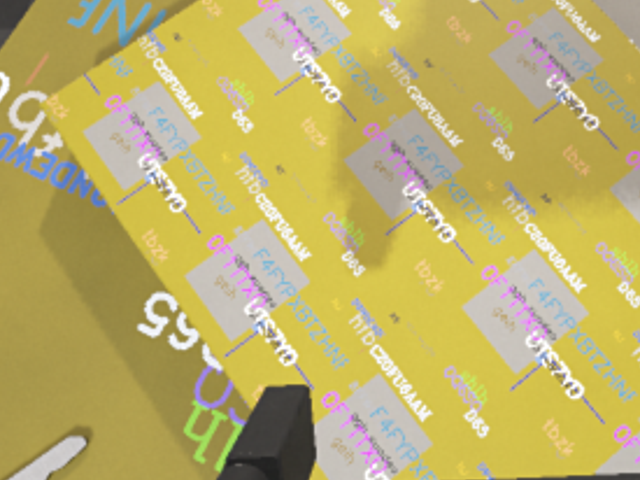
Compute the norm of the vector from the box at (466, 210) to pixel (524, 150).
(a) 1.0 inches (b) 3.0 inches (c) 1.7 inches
a
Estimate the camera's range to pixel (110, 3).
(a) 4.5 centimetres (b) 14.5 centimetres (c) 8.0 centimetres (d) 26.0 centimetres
d
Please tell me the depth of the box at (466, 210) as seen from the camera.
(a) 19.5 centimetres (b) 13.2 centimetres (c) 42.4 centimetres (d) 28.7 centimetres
a
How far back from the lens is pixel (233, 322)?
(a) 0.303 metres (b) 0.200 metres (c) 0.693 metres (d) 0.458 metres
b
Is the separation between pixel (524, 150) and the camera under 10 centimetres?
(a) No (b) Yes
a
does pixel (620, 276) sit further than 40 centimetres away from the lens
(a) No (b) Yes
a
